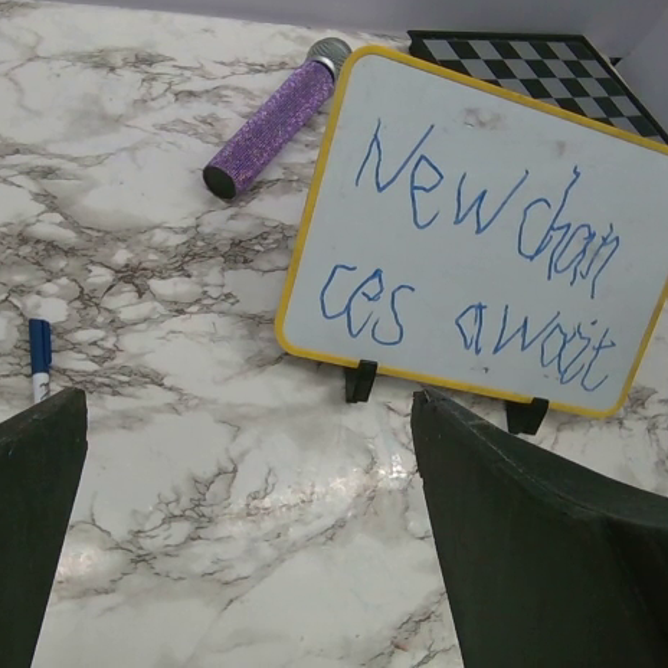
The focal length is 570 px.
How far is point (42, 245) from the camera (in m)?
0.415
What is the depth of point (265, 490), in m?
0.375
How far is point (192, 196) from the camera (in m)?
0.477
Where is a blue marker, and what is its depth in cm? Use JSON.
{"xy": [38, 328], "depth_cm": 37.2}
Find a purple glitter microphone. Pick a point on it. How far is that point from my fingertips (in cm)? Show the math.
Where the fingertips would meet: pixel (250, 400), depth ≈ 14.9 cm
Purple glitter microphone: pixel (233, 170), depth ≈ 45.8 cm
Forward = object depth - fingertip depth = 45.8 - 14.9 = 30.9 cm
Right of the fingertips ≈ -2.7 cm
Down from the fingertips ≈ -14.8 cm
Distance = √(forward² + right² + down²) = √(30.9² + (-2.7)² + (-14.8)²) = 34.4 cm
